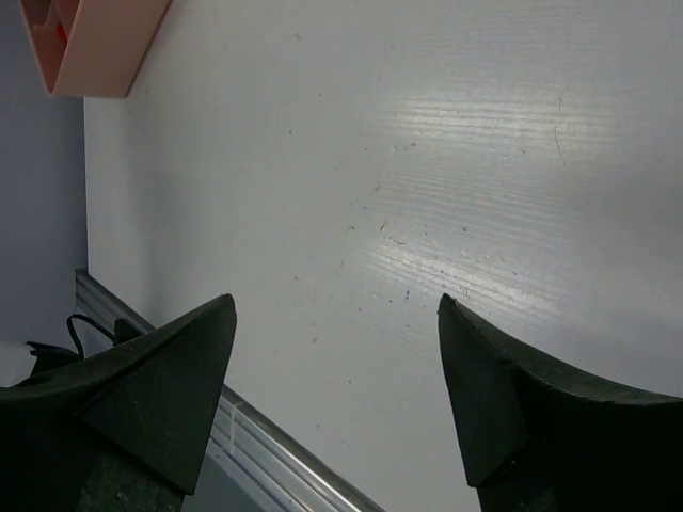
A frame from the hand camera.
The image puts the spot at pixel [120, 130] at a depth of 58 cm.
Looking through the camera, the spot at pixel [417, 35] is about 27 cm away.
The spot at pixel [511, 101] and the spot at pixel [151, 352] differ in depth, and the closer of them is the spot at pixel [151, 352].
The direct distance between the spot at pixel [151, 352] and the spot at pixel [610, 62] works out to 23 cm.
The segment joining the spot at pixel [402, 449] and the spot at pixel [417, 35] has a length of 29 cm.
